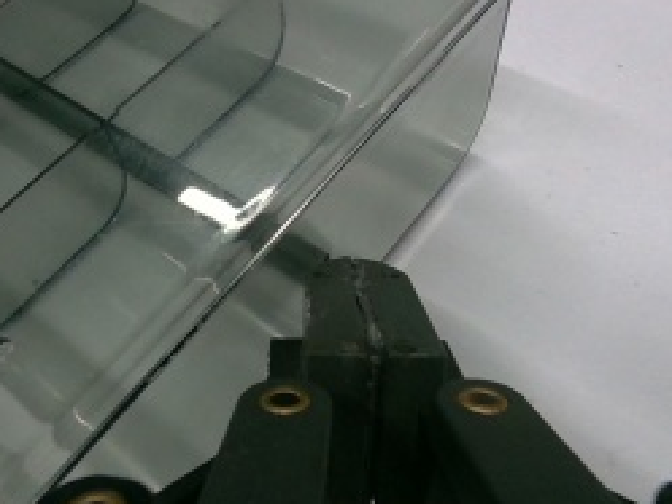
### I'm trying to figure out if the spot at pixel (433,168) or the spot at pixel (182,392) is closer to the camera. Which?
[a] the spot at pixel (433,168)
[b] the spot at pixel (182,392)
b

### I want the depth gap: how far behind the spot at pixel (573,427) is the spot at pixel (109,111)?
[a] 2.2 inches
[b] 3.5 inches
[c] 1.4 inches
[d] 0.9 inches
a

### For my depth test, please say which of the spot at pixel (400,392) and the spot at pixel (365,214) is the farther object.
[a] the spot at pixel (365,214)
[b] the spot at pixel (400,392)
a

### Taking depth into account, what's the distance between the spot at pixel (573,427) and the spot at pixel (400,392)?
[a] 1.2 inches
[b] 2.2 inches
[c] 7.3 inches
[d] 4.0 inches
b

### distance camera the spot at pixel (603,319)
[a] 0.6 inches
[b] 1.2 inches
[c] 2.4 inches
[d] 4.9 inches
d

